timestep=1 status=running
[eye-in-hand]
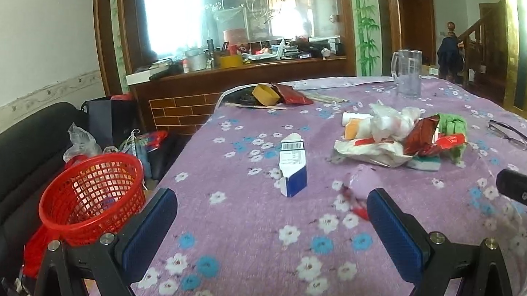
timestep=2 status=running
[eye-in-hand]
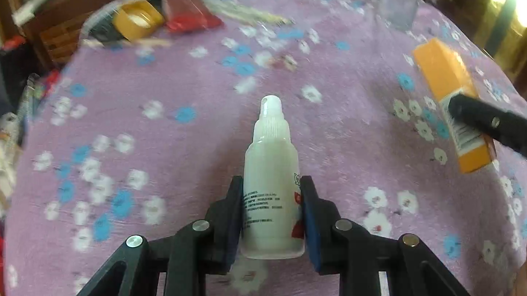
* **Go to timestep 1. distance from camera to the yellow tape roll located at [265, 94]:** 62 centimeters
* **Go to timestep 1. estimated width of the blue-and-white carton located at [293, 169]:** 3 centimeters
